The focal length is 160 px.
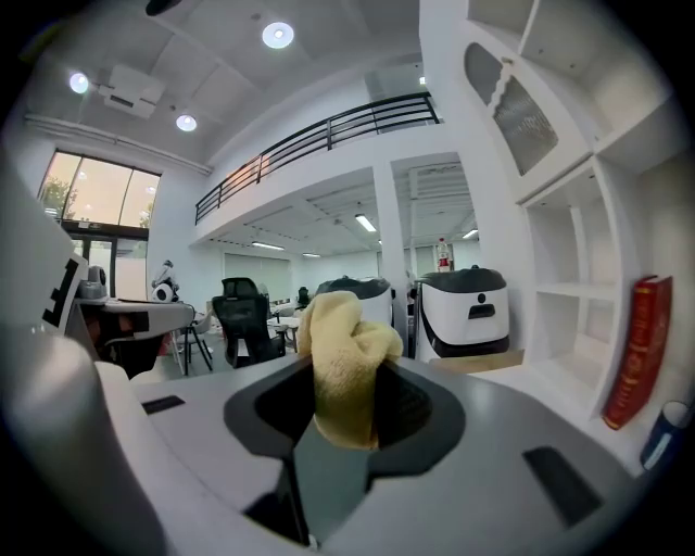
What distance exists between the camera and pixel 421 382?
0.06 m

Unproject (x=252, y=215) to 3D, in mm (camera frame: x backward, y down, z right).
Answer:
(-2686, -1096, -1771)

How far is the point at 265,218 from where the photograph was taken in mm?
3315

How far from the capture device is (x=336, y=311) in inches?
4.26

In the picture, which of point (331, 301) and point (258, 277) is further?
point (258, 277)

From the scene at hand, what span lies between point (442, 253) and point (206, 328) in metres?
2.66

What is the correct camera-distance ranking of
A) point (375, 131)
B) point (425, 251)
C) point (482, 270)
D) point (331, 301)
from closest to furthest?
point (331, 301), point (482, 270), point (375, 131), point (425, 251)

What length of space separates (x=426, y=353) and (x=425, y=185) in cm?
256.9

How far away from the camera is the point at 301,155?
225.2cm

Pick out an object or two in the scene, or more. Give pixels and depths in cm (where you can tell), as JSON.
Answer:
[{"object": "bunched yellow cloth", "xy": [344, 364], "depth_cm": 8.0}, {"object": "red book", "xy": [639, 348]}]

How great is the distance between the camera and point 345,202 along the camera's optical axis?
3.01 m

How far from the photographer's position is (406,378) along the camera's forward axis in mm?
66

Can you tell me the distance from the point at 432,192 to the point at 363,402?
10.838 ft

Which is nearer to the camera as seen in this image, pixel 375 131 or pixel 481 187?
pixel 481 187

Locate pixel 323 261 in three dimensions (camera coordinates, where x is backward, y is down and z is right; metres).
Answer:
(-5.419, -0.455, -0.843)

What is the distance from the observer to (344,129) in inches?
77.50

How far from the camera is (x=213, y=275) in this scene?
157.63 inches

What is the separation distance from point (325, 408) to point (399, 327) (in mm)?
1558
